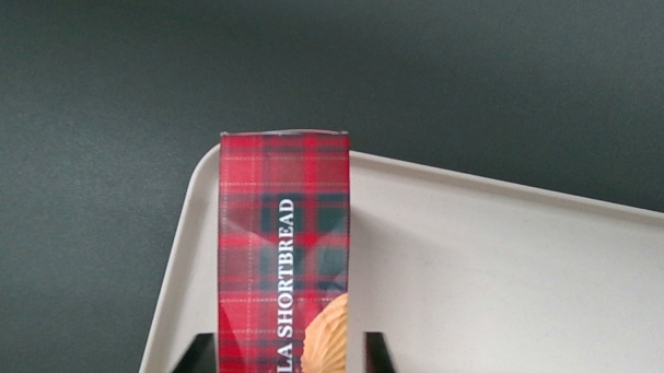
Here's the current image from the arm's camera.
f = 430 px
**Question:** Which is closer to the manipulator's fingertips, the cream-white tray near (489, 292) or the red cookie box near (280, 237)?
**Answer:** The red cookie box

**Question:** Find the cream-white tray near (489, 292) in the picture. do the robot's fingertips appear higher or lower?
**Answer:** Lower

